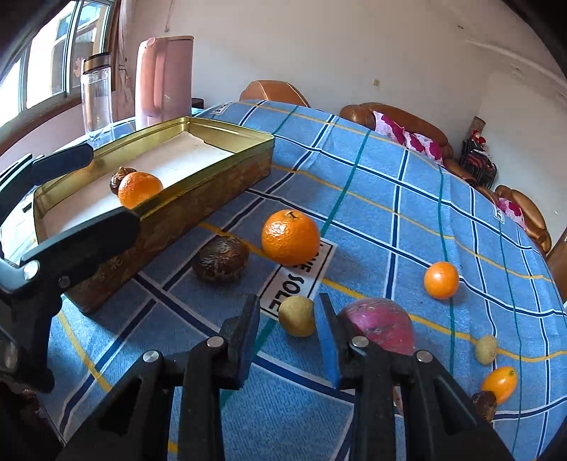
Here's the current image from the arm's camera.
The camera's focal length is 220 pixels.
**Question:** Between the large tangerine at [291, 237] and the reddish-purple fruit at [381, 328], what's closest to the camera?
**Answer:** the reddish-purple fruit

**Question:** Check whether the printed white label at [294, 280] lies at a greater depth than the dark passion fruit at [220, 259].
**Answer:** yep

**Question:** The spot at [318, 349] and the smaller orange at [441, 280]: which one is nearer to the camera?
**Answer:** the spot at [318, 349]

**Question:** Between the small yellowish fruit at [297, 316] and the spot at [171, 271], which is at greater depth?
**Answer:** the spot at [171, 271]

